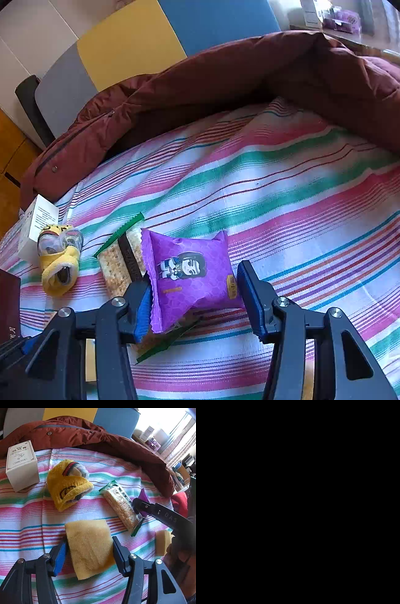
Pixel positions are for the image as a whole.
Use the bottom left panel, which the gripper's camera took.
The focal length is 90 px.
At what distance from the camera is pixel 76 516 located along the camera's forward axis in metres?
0.14

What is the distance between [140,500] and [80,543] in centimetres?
13.7

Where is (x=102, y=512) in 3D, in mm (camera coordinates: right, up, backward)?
(7, -11, -159)

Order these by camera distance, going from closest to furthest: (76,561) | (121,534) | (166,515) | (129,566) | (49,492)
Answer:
1. (129,566)
2. (76,561)
3. (166,515)
4. (49,492)
5. (121,534)

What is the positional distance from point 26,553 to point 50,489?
0.10 m

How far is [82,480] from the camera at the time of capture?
4.78 inches

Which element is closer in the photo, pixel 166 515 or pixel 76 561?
pixel 76 561

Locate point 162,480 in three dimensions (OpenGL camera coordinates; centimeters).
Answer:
(23.9, 9.6, -27.1)

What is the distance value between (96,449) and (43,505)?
0.763 ft

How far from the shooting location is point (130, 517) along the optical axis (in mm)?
161

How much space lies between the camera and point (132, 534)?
0.16 metres

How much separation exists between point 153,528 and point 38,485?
276mm

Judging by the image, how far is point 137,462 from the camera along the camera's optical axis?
0.30 meters

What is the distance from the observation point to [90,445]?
0.757 feet

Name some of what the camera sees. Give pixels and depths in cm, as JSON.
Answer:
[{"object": "sponge", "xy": [90, 548], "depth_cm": 9.0}]

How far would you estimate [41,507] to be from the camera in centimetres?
11.9

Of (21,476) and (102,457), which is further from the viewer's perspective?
(102,457)

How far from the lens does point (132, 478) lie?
0.24 metres
